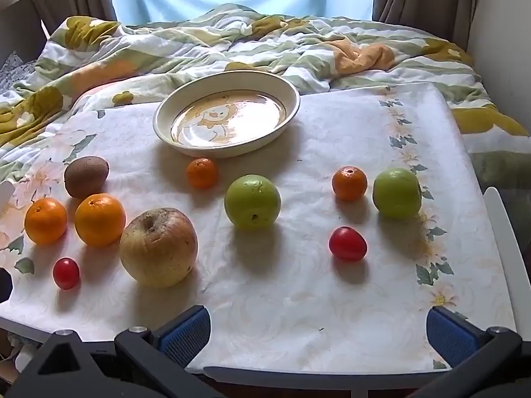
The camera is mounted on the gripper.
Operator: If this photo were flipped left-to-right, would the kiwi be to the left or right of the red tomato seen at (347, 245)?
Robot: Right.
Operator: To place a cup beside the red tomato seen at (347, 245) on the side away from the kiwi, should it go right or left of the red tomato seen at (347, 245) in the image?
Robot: Right.
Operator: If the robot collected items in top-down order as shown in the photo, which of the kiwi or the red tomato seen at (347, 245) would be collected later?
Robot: The red tomato.
